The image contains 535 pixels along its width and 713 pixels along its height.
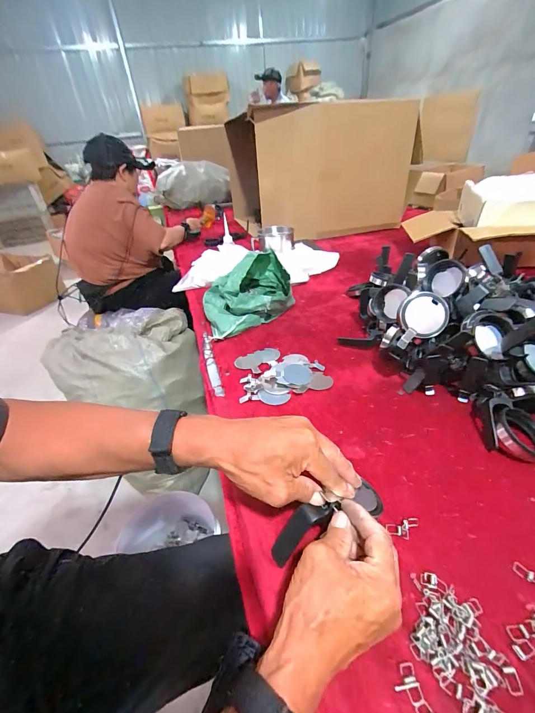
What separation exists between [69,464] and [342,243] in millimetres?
1300

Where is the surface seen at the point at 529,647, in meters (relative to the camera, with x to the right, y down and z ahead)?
(0.225, 0.250, 0.272)

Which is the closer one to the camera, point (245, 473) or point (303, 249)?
point (245, 473)

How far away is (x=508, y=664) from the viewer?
10.33 inches

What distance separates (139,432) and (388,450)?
0.334 m

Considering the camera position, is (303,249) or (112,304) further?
(112,304)

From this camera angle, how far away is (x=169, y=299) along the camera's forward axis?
1.579 m

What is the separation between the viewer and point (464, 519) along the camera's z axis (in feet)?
1.201

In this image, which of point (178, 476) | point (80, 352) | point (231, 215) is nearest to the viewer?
point (80, 352)

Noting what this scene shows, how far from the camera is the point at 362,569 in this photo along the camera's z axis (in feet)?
0.853

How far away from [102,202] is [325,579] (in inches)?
67.26

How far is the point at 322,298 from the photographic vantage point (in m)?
0.912

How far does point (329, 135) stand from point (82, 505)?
6.147 feet

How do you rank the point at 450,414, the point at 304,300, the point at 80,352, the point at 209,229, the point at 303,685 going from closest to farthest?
the point at 303,685
the point at 450,414
the point at 304,300
the point at 80,352
the point at 209,229

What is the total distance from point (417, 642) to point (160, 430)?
0.984 feet

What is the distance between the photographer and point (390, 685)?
259 mm

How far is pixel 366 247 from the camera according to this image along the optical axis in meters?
1.254

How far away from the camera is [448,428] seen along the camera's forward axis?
48.0 centimetres

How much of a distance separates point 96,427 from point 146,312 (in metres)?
0.914

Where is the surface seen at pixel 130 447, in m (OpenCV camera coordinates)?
(-0.141, 0.094, 0.326)

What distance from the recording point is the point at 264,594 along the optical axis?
0.326 metres

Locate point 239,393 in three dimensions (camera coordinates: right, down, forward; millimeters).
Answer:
(-50, 66, 574)
